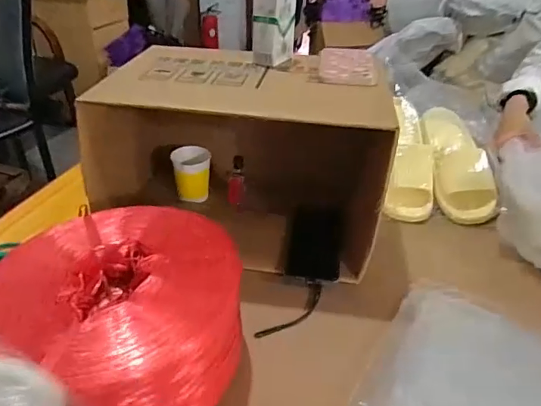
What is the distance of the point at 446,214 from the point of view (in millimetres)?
856

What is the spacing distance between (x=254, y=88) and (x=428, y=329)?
1.306 ft

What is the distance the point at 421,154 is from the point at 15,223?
73.4cm

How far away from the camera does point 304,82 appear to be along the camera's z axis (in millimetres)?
696

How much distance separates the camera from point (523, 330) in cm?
65.2

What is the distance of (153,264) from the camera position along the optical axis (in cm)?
51.5

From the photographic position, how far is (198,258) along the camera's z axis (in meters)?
0.54

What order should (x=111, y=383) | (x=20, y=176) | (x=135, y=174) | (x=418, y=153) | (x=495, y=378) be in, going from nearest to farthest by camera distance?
1. (x=111, y=383)
2. (x=495, y=378)
3. (x=135, y=174)
4. (x=418, y=153)
5. (x=20, y=176)

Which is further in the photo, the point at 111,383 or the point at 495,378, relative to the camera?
the point at 495,378

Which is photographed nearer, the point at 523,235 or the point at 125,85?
the point at 125,85

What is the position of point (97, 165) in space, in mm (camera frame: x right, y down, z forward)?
(-247, -53, 668)

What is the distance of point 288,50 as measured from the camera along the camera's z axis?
2.577ft

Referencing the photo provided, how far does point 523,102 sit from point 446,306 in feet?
2.34

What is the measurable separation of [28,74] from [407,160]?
174.8 centimetres

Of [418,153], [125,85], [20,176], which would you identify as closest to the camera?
[125,85]

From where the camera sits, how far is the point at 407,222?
839mm

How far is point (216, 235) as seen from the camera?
0.58 meters

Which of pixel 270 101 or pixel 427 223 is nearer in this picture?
pixel 270 101

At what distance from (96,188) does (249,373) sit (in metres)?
0.35

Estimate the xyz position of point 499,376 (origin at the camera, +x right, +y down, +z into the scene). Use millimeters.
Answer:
(274, 208, 581)

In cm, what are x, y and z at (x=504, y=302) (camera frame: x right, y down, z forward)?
(33.1, 14.1, 68.6)

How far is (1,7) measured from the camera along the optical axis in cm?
182.1

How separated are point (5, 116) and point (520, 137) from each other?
1.90 meters
